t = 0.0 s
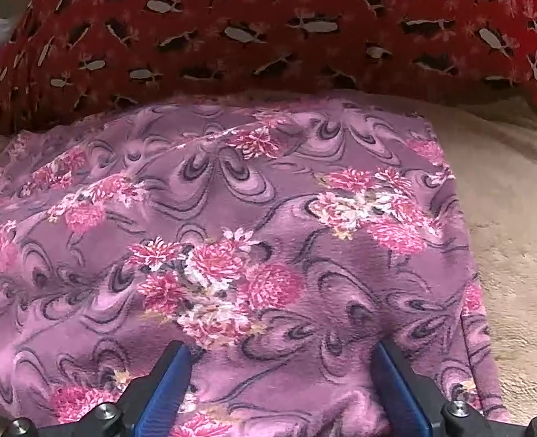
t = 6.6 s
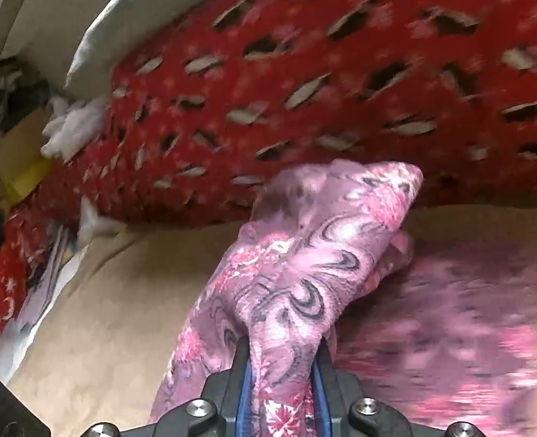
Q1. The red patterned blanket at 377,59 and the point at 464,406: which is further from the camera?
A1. That's the red patterned blanket at 377,59.

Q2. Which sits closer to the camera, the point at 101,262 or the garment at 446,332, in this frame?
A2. The garment at 446,332.

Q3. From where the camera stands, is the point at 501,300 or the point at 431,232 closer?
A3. The point at 501,300 is in front.

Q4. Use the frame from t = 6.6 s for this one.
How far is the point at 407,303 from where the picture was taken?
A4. About 19.3 centimetres from the camera.

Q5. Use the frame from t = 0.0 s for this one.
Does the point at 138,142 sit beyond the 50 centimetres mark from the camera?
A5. No.

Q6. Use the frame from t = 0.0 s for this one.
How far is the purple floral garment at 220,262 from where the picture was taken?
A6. 13.6 centimetres, roughly.

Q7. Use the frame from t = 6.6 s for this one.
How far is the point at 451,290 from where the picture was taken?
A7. 18.4 centimetres from the camera.

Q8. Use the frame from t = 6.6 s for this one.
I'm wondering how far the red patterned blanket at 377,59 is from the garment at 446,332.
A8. Around 22.5 centimetres, point to point.

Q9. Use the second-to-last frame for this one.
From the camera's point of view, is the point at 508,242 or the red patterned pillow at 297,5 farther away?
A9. The red patterned pillow at 297,5 is further away.

